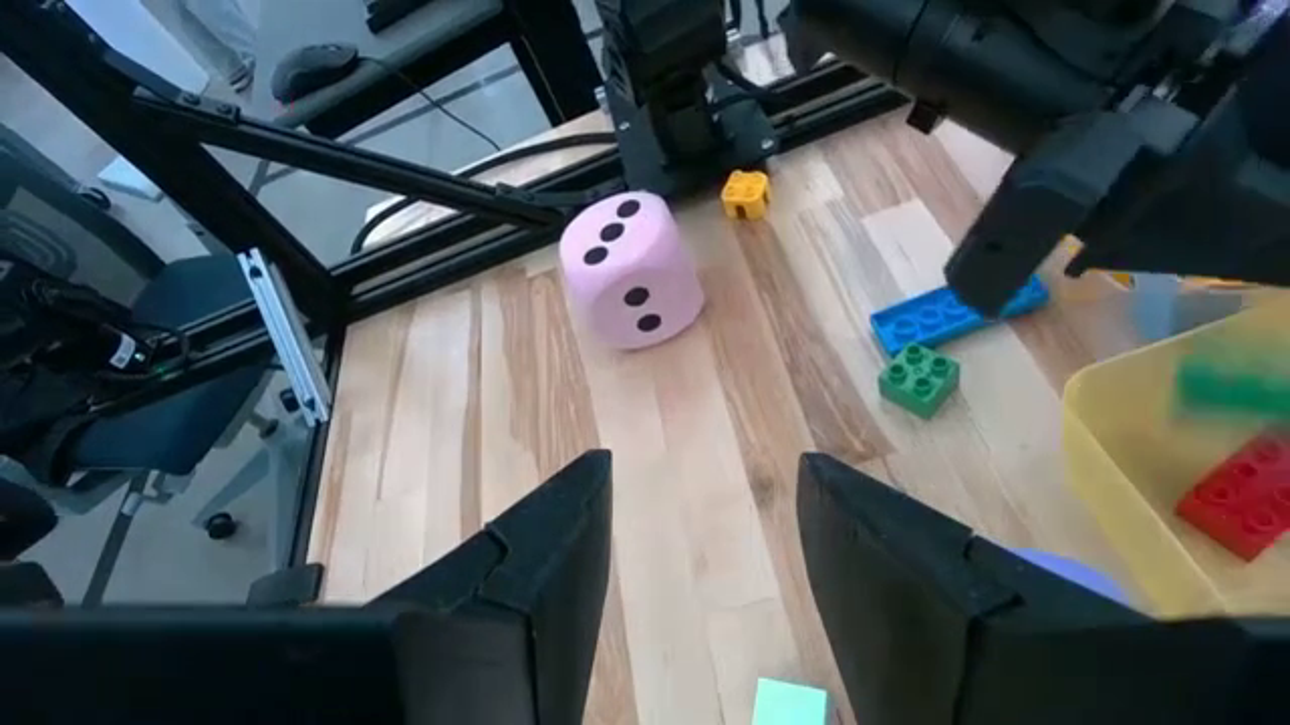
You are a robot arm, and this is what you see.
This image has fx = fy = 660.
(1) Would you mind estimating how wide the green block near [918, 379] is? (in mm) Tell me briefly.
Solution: Edge to edge, the green block near [918, 379] spans 38 millimeters.
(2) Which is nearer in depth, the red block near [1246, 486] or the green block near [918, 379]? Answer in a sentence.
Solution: In this photo, of the red block near [1246, 486] and the green block near [918, 379], the one closer to the camera is the red block.
